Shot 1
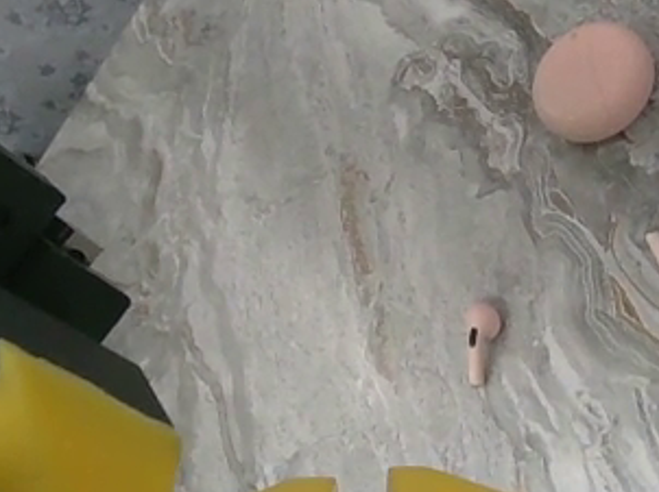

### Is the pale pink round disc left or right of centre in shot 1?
Right.

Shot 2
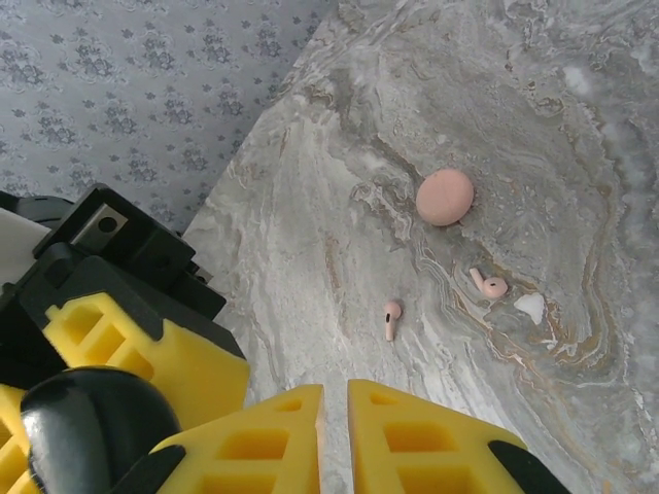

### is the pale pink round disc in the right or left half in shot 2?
Right.

